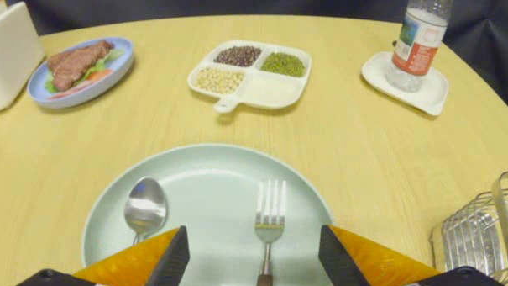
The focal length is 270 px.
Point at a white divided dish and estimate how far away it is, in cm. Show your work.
Position in the image: (269, 89)
Opposite edges: (190, 71), (305, 85)
Apparent size = √((305 - 190)² + (85 - 71)²) = 116 px
Actual size ≈ 17.0 cm
Distance = focal length × actual size / apparent size = 270 × 17.0 / 116 = 39.6 cm
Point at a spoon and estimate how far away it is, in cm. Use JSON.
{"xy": [146, 203], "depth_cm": 21.5}
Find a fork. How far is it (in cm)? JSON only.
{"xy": [269, 224], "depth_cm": 21.1}
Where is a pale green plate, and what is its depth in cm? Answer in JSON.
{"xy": [209, 173], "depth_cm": 25.3}
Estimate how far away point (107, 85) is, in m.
0.356
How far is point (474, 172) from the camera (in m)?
0.247
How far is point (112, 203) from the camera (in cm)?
20.1
